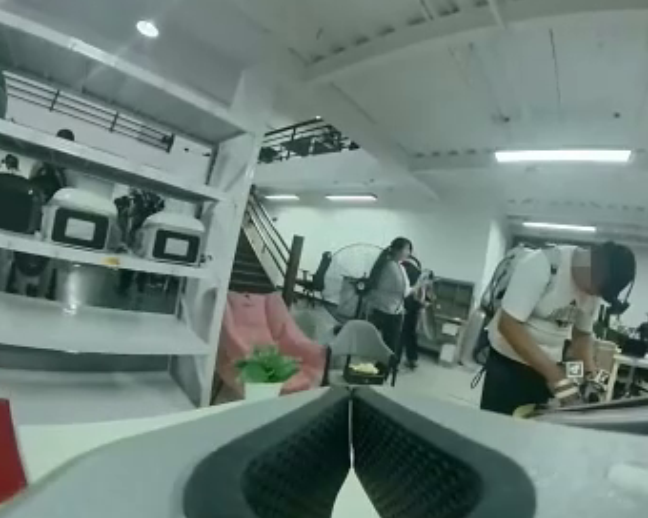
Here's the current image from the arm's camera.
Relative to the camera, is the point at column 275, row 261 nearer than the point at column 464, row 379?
No
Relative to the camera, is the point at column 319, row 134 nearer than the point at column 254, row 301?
No
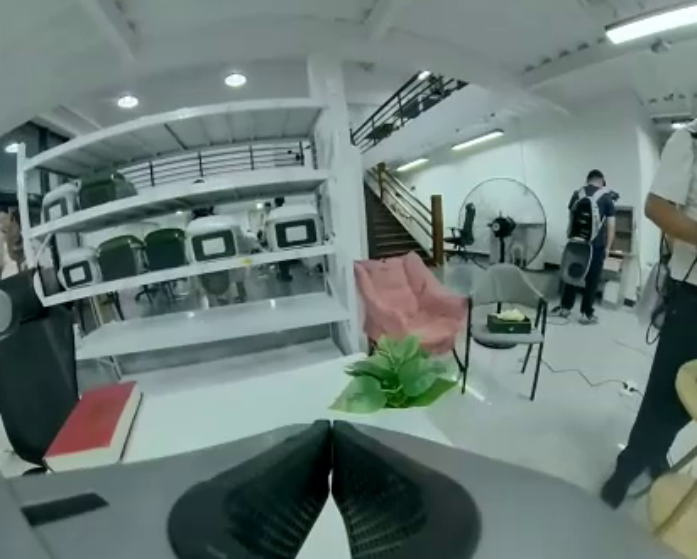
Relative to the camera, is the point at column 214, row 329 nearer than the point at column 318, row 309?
Yes
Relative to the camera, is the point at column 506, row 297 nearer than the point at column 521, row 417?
No
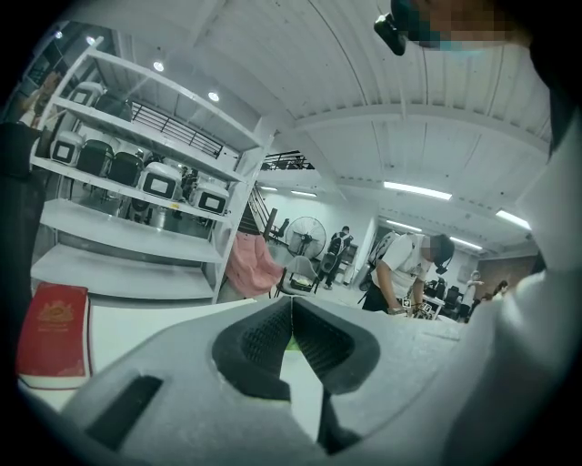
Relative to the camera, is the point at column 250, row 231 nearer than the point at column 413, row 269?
No
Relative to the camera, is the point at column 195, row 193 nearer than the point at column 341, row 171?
Yes
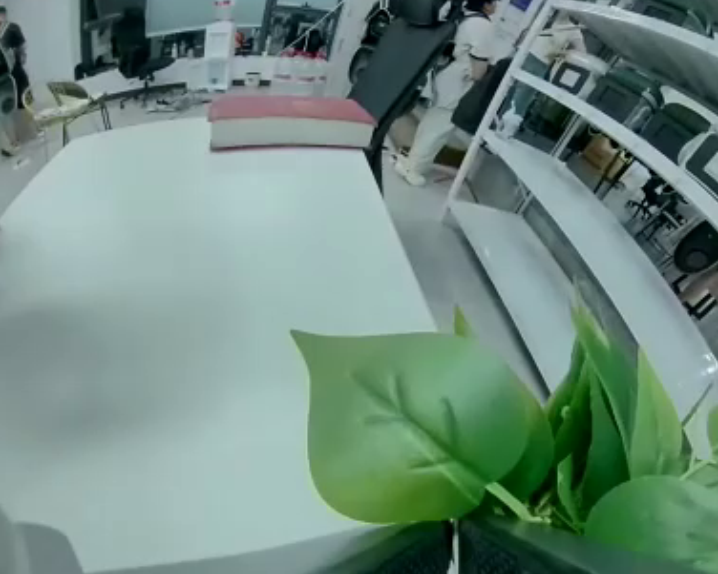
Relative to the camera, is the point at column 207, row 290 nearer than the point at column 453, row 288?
Yes
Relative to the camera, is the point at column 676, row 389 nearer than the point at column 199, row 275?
No
